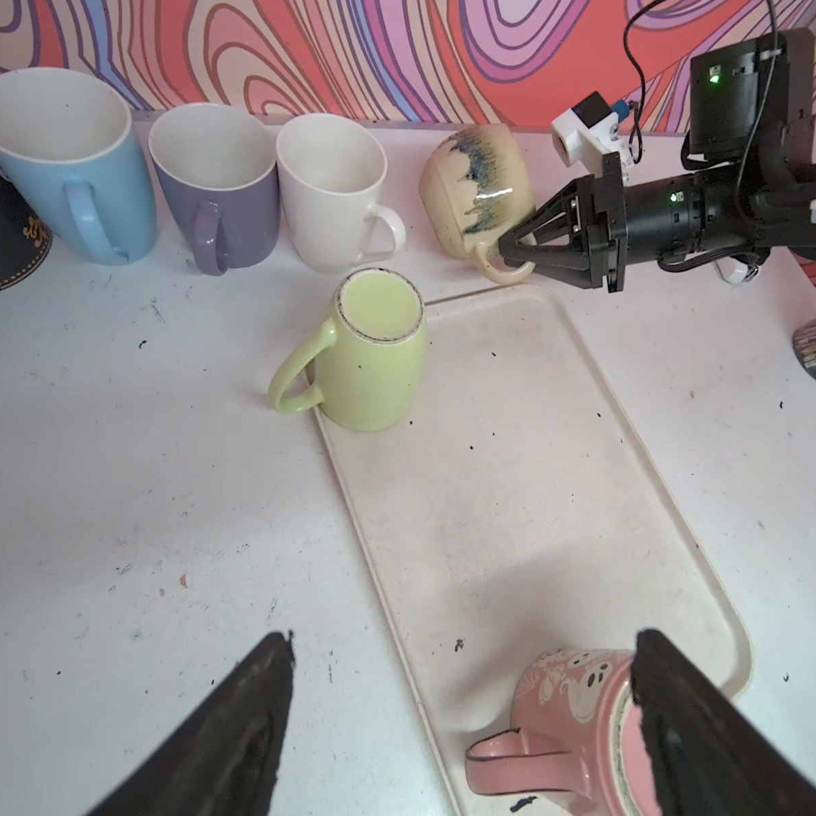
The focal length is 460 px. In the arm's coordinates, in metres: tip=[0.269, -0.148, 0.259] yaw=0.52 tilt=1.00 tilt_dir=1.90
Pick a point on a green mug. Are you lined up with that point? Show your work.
Green mug: pixel (366, 347)
Going straight down, the gripper lands at: (352, 671)
Gap right in the picture ~ -0.018 m (measured parallel to the ground, though from here the point appears right of the landing spot)
Gap up in the picture ~ 0.166 m
Picture right, in the arm's axes = (cos(yaw), sin(yaw)) = (cos(0.52), sin(0.52)) = (0.868, 0.497)
Picture up, in the arm's axes = (-sin(yaw), cos(yaw)) = (-0.497, 0.868)
Move = gap right * picture right + gap up * picture up = -0.018 * (0.868, 0.497) + 0.166 * (-0.497, 0.868) = (-0.098, 0.135) m
Goal = tip + move = (0.269, -0.148) + (-0.098, 0.135) = (0.171, -0.013) m
Length of the move = sqrt((-0.098)**2 + 0.135**2) = 0.167 m
Lined up (within 0.02 m)? 0.167 >= 0.02, so no
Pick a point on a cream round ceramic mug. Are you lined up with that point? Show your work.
Cream round ceramic mug: pixel (475, 188)
Going straight down, the gripper lands at: (352, 671)
Gap right in the picture ~ 0.053 m
Gap up in the picture ~ 0.315 m
Picture right, in the arm's axes = (cos(yaw), sin(yaw)) = (cos(0.52), sin(0.52)) = (0.868, 0.497)
Picture up, in the arm's axes = (-sin(yaw), cos(yaw)) = (-0.497, 0.868)
Move = gap right * picture right + gap up * picture up = 0.053 * (0.868, 0.497) + 0.315 * (-0.497, 0.868) = (-0.111, 0.300) m
Goal = tip + move = (0.269, -0.148) + (-0.111, 0.300) = (0.158, 0.152) m
Length of the move = sqrt((-0.111)**2 + 0.300**2) = 0.320 m
Lined up (within 0.02 m)? 0.320 >= 0.02, so no
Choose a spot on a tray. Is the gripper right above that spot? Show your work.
Tray: pixel (530, 545)
Going straight down, the gripper lands at: (352, 671)
Gap right in the picture ~ 0.132 m
Gap up in the picture ~ 0.082 m
Picture right, in the arm's axes = (cos(yaw), sin(yaw)) = (cos(0.52), sin(0.52)) = (0.868, 0.497)
Picture up, in the arm's axes = (-sin(yaw), cos(yaw)) = (-0.497, 0.868)
Move = gap right * picture right + gap up * picture up = 0.132 * (0.868, 0.497) + 0.082 * (-0.497, 0.868) = (0.074, 0.137) m
Goal = tip + move = (0.269, -0.148) + (0.074, 0.137) = (0.343, -0.011) m
Length of the move = sqrt(0.074**2 + 0.137**2) = 0.156 m
Lined up (within 0.02 m)? 0.156 >= 0.02, so no
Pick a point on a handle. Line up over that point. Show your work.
Handle: pixel (298, 403)
Going straight down, the gripper lands at: (352, 671)
Gap right in the picture ~ -0.059 m
Gap up in the picture ~ 0.166 m
Picture right, in the arm's axes = (cos(yaw), sin(yaw)) = (cos(0.52), sin(0.52)) = (0.868, 0.497)
Picture up, in the arm's axes = (-sin(yaw), cos(yaw)) = (-0.497, 0.868)
Move = gap right * picture right + gap up * picture up = -0.059 * (0.868, 0.497) + 0.166 * (-0.497, 0.868) = (-0.134, 0.115) m
Goal = tip + move = (0.269, -0.148) + (-0.134, 0.115) = (0.135, -0.033) m
Length of the move = sqrt((-0.134)**2 + 0.115**2) = 0.177 m
Lined up already (within 0.02 m)? 0.177 >= 0.02, so no
